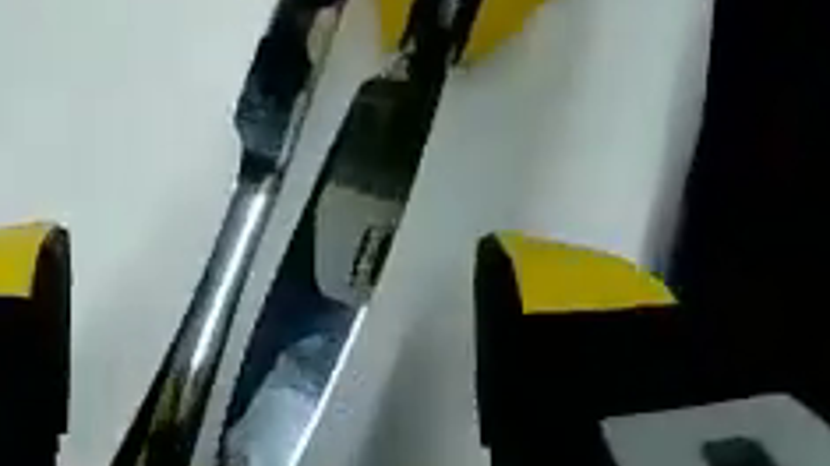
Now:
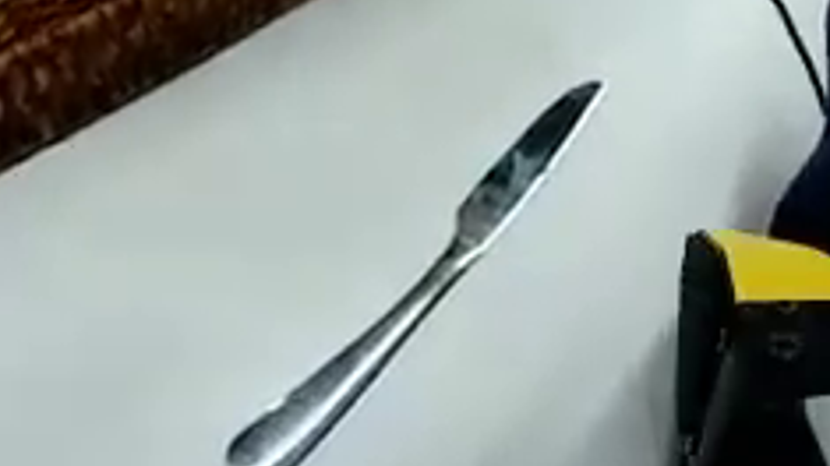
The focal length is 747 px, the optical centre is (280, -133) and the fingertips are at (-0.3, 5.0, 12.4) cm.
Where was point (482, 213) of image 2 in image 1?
[269, 113]
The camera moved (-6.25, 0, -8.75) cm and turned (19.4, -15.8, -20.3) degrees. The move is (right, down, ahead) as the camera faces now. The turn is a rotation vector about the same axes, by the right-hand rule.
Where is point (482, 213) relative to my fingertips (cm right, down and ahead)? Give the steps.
Same point in image 1: (269, 113)
Lens distortion: too large to triangulate
Depth by eye ≈ 24.6 cm
Right of the camera ≈ 7.4 cm
Down from the camera ≈ 12.7 cm
Offset = (right, down, depth) - fingertips = (7.4, 12.7, 24.6) - (-0.3, 5.0, 12.4) = (7.7, 7.7, 12.2) cm
Would the fingertips close on that exact spot? no
